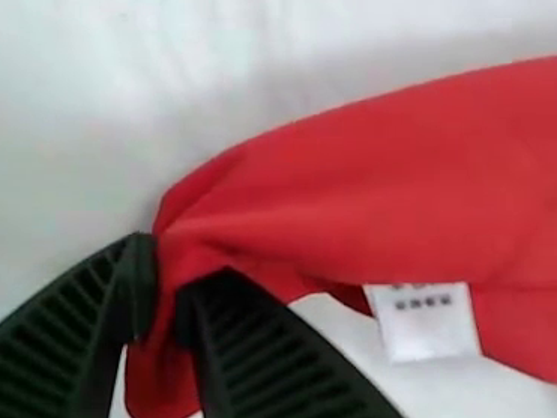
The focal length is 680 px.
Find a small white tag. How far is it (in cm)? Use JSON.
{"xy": [428, 324], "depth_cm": 13.2}
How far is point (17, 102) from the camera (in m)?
0.139
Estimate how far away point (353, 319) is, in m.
0.149
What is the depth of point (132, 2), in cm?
13.1
